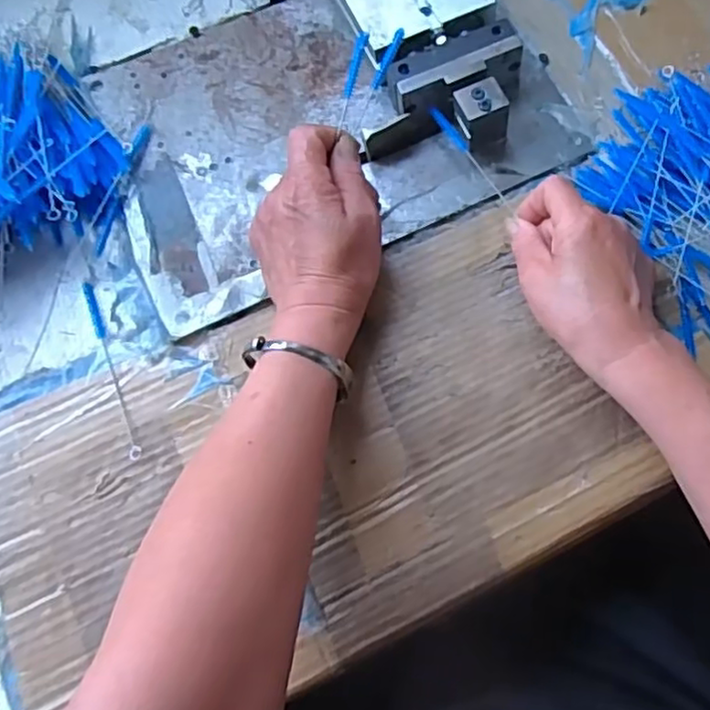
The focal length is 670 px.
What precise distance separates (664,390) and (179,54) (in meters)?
0.424

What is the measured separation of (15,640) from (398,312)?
11.01 inches

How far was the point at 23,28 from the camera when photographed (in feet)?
1.752

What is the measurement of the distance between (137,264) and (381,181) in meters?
0.173

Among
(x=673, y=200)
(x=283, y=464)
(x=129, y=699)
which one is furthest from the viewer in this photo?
(x=673, y=200)

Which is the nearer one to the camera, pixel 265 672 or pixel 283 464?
pixel 265 672

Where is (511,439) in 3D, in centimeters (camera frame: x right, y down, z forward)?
(9.9, 5.0, 41.1)

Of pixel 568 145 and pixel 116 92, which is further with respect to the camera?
pixel 116 92

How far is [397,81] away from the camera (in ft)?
1.427

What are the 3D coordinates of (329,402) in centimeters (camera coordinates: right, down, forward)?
(-1.0, 2.3, 37.3)

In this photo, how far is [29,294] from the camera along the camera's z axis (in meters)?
0.482

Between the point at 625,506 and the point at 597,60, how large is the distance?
12.65 inches

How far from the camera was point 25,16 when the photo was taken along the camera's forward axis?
54.0 cm

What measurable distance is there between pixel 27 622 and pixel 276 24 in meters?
0.424

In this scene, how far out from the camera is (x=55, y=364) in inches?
18.85

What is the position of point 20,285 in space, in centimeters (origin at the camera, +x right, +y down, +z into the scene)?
(-21.5, -5.1, 48.2)

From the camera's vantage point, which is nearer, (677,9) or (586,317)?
(586,317)

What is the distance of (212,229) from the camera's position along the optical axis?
46.8 centimetres

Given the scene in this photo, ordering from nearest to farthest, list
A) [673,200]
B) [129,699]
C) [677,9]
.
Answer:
[129,699]
[673,200]
[677,9]

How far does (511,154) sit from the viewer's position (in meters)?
0.452

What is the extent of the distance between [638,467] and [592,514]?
0.040 meters

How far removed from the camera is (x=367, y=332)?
440mm

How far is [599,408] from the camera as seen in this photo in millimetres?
406
